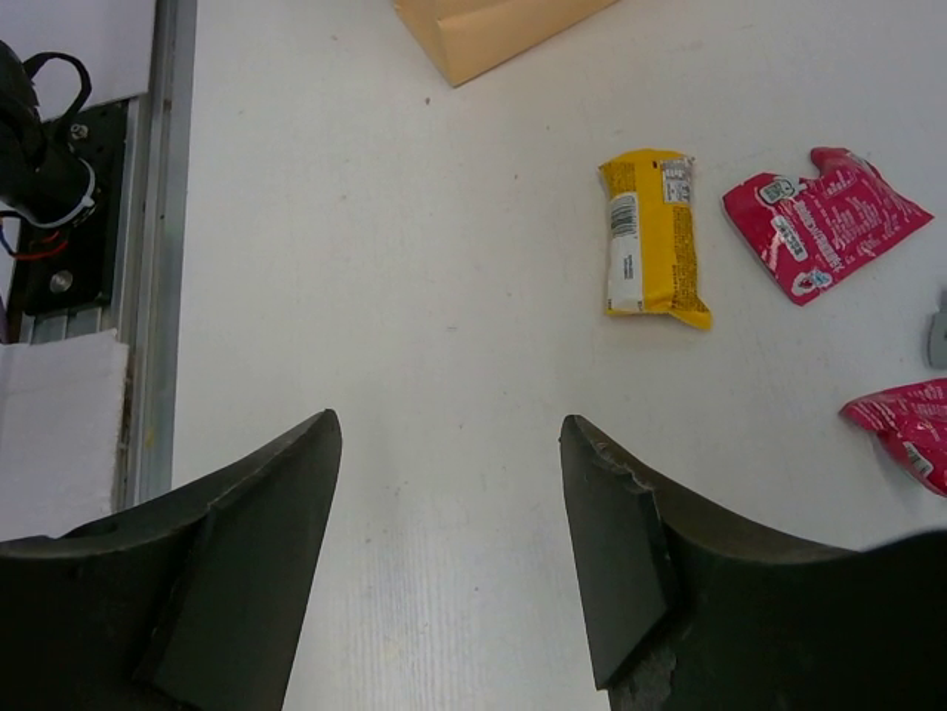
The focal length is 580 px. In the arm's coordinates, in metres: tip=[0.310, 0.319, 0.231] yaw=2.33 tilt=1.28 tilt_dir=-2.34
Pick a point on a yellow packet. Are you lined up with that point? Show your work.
Yellow packet: at (653, 255)
Where the gripper would land if lowered vertically: (511, 526)
Gap right in the image ≈ 0.093 m
Gap up in the image ≈ 0.158 m
Image right, in the arm's axes = (cos(yaw), sin(yaw)) = (cos(2.33), sin(2.33)) = (-0.688, 0.725)
Image up, in the arm's axes = (-sin(yaw), cos(yaw)) = (-0.725, -0.688)
Move = gap right · image right + gap up · image up = 0.093 · (-0.688, 0.725) + 0.158 · (-0.725, -0.688) = (-0.179, -0.041) m
New position = tip + move = (0.310, 0.319) + (-0.179, -0.041) = (0.131, 0.278) m
Distance to move = √((-0.179)² + (-0.041)²) = 0.184 m
Lined up (within 0.02 m)? 0.184 ≥ 0.02, so no
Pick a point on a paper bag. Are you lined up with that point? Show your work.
Paper bag: at (468, 36)
Where the gripper would land if lowered vertically: (511, 526)
Gap right in the image ≈ -0.021 m
Gap up in the image ≈ 0.341 m
Image right, in the arm's axes = (cos(yaw), sin(yaw)) = (cos(2.33), sin(2.33)) = (-0.688, 0.725)
Image up, in the arm's axes = (-sin(yaw), cos(yaw)) = (-0.725, -0.688)
Move = gap right · image right + gap up · image up = -0.021 · (-0.688, 0.725) + 0.341 · (-0.725, -0.688) = (-0.233, -0.250) m
New position = tip + move = (0.310, 0.319) + (-0.233, -0.250) = (0.077, 0.069) m
Distance to move = √((-0.233)² + (-0.250)²) = 0.342 m
Lined up (within 0.02 m)? 0.342 ≥ 0.02, so no
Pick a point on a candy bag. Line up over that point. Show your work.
Candy bag: at (814, 230)
Where the gripper would land if lowered vertically: (511, 526)
Gap right in the image ≈ 0.193 m
Gap up in the image ≈ 0.171 m
Image right, in the arm's axes = (cos(yaw), sin(yaw)) = (cos(2.33), sin(2.33)) = (-0.688, 0.725)
Image up, in the arm's axes = (-sin(yaw), cos(yaw)) = (-0.725, -0.688)
Move = gap right · image right + gap up · image up = 0.193 · (-0.688, 0.725) + 0.171 · (-0.725, -0.688) = (-0.257, 0.022) m
New position = tip + move = (0.310, 0.319) + (-0.257, 0.022) = (0.053, 0.341) m
Distance to move = √((-0.257)² + 0.022²) = 0.258 m
Lined up already (within 0.02 m)? 0.258 ≥ 0.02, so no
